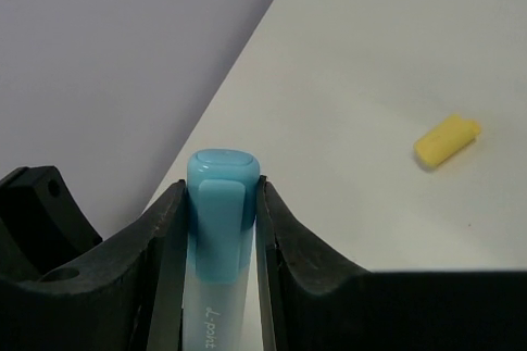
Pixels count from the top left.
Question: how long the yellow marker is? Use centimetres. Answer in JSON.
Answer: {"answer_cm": 4.3}

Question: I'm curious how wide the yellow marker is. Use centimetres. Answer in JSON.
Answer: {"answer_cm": 2.1}

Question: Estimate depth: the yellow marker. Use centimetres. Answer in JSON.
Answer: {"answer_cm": 29.8}

